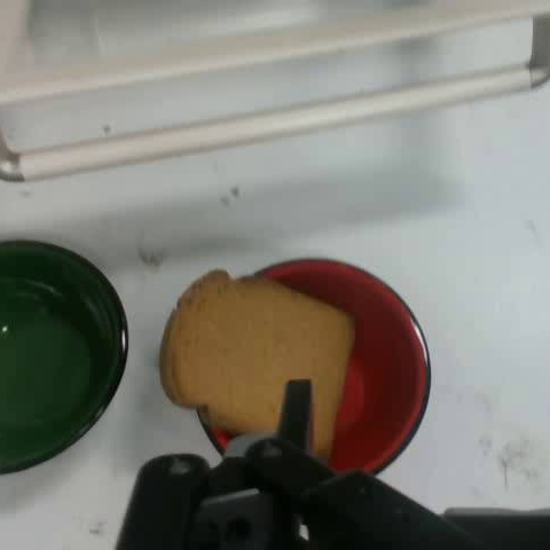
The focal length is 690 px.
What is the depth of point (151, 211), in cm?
56.6
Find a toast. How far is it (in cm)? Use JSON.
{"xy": [256, 366], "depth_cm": 46.5}
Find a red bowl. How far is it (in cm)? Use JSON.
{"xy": [386, 372], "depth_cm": 51.9}
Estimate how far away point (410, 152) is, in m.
0.597
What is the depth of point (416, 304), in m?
0.553
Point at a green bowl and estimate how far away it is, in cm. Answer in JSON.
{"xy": [41, 356], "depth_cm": 51.4}
